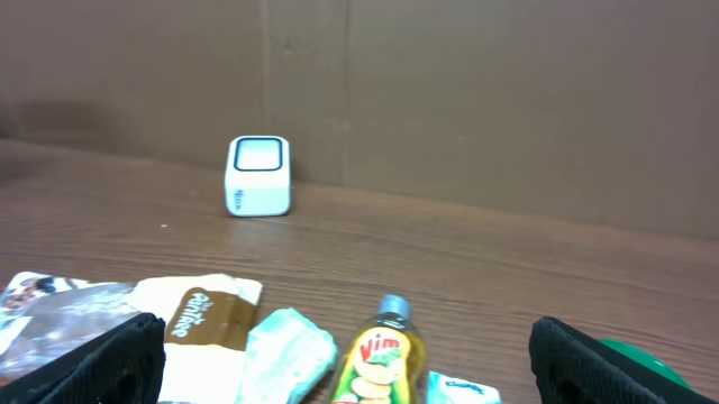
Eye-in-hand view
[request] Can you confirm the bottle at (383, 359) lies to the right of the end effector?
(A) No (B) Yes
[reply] (B) Yes
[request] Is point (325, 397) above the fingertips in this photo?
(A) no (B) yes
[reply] (A) no
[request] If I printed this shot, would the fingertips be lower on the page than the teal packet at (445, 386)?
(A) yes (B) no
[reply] (B) no
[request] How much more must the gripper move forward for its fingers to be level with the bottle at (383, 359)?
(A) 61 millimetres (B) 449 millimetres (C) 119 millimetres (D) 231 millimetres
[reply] (C) 119 millimetres
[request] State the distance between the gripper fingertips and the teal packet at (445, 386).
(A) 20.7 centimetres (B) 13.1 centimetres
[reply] (A) 20.7 centimetres
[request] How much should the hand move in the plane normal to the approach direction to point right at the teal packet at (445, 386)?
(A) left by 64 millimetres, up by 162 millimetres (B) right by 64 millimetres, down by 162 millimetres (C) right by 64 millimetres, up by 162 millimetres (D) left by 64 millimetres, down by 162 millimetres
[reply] (B) right by 64 millimetres, down by 162 millimetres
